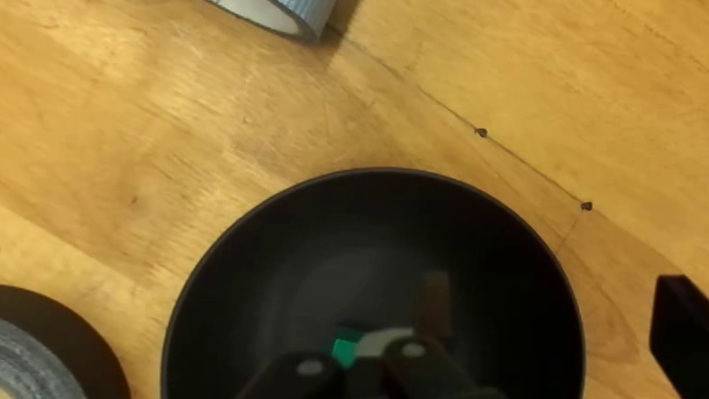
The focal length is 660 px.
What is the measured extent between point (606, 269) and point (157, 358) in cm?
23.0

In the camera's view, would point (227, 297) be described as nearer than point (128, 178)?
Yes

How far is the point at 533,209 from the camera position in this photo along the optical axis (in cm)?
33.3

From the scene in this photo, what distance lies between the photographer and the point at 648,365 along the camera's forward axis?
33.8 cm

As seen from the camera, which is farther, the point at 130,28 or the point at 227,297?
the point at 130,28

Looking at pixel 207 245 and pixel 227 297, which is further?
pixel 207 245

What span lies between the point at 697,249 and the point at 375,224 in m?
0.177

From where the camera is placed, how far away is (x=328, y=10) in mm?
274

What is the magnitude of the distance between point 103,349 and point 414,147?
0.573ft

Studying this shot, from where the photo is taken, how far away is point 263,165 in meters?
0.327

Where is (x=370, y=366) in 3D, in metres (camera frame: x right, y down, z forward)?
(0.003, 0.032, 0.126)

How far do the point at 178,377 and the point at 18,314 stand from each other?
0.079m

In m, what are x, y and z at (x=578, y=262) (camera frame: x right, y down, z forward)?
(0.118, 0.033, 0.335)

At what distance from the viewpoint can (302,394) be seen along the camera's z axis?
0.108 metres

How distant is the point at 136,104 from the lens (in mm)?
324

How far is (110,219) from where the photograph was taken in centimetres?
32.5

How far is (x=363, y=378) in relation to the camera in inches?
4.80
